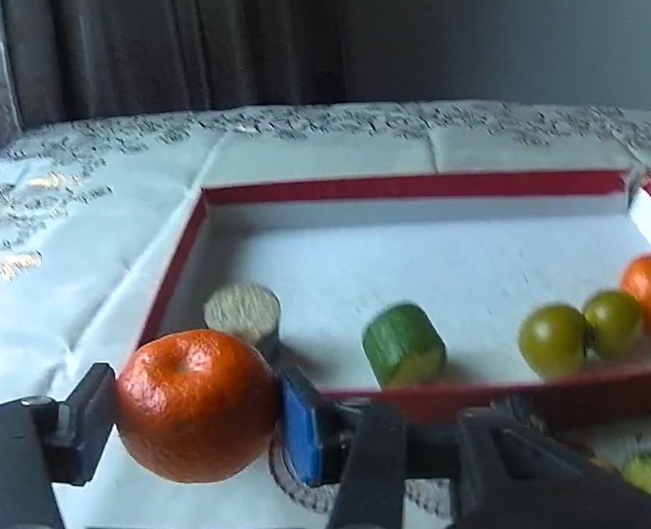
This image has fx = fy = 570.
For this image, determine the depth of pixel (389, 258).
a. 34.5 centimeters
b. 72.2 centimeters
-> a
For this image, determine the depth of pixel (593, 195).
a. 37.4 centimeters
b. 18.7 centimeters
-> a
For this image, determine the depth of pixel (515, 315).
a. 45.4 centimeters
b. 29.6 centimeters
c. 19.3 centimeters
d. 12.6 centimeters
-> b
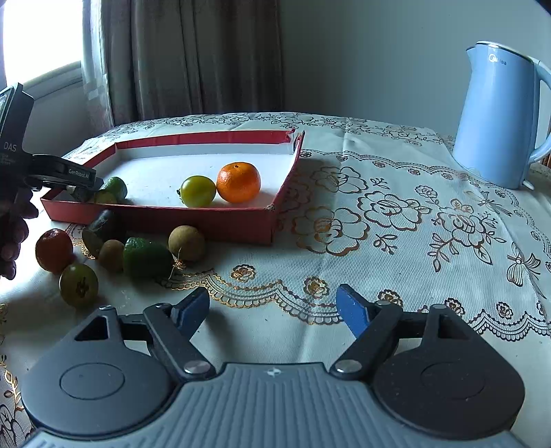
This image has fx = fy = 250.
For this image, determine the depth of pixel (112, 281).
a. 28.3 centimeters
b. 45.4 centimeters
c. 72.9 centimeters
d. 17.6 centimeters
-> d
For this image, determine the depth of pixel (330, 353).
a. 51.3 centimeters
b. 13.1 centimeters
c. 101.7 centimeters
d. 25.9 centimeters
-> b
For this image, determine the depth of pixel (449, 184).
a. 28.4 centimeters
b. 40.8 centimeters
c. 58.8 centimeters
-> a
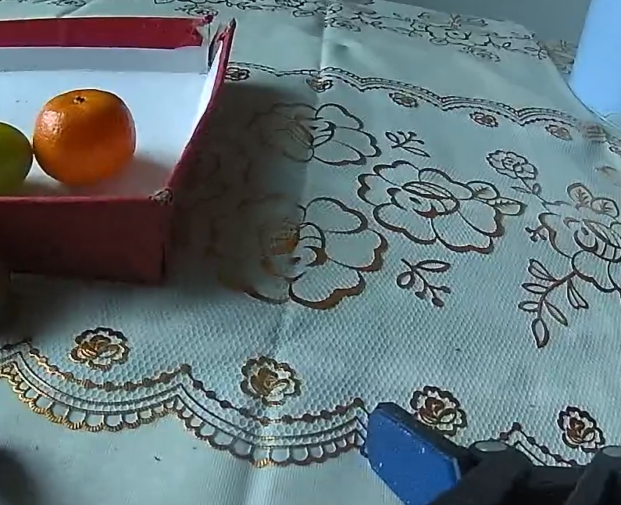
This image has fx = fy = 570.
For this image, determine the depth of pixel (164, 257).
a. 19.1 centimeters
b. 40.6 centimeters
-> a
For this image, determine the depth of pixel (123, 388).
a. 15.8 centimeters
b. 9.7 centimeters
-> a
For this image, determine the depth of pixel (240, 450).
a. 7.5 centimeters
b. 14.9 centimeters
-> b
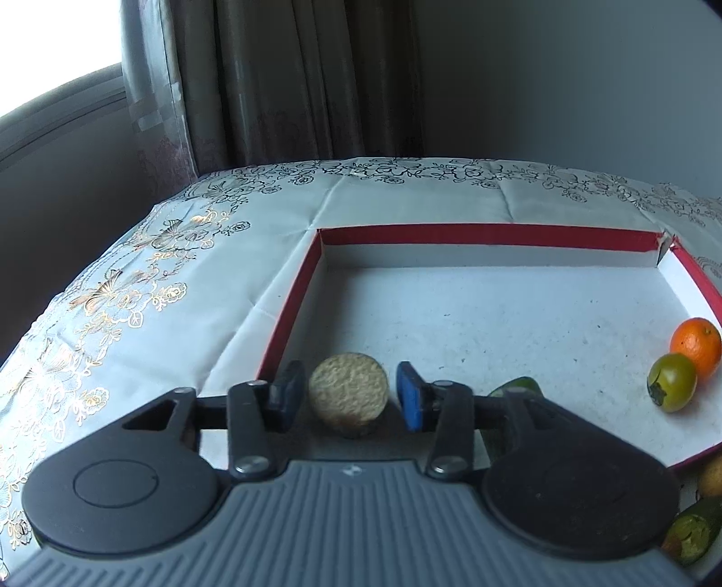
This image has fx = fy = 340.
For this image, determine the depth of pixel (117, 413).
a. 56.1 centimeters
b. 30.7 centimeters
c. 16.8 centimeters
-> c
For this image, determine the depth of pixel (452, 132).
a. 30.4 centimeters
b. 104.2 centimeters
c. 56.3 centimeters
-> b
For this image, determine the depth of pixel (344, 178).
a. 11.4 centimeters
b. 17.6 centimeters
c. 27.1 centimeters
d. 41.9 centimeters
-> d
